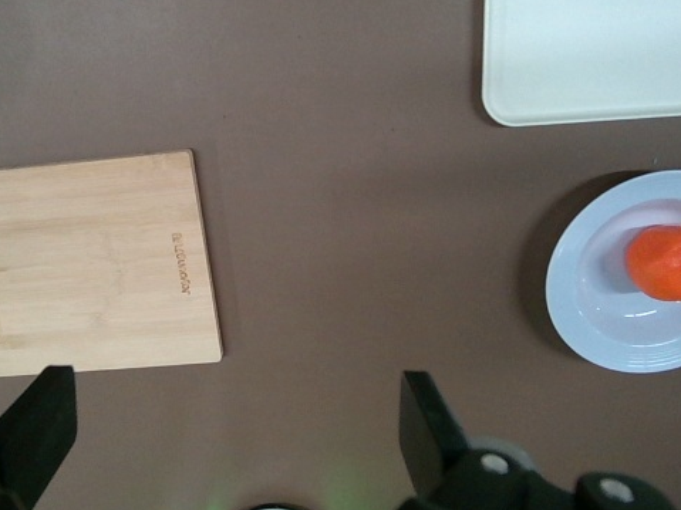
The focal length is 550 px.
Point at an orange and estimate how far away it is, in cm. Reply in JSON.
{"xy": [671, 259], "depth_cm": 51.6}
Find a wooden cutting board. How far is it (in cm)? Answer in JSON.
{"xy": [87, 262], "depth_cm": 58.5}
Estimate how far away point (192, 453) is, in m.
0.662
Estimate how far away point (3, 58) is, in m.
0.542
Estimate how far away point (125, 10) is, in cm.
52.6
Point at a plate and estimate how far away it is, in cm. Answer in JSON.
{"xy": [624, 330], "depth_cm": 58.0}
